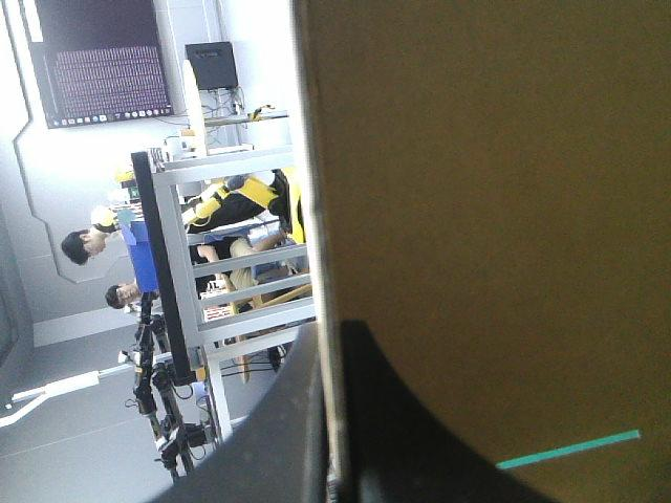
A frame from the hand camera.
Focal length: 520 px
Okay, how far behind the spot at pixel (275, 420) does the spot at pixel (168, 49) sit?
~16.0 feet

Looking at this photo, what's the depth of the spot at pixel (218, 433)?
~6.5 feet

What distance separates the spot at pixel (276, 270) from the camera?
~12.3 feet

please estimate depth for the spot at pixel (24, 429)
~12.0 feet

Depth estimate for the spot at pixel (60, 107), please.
~15.5 feet

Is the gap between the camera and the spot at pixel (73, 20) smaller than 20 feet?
Yes

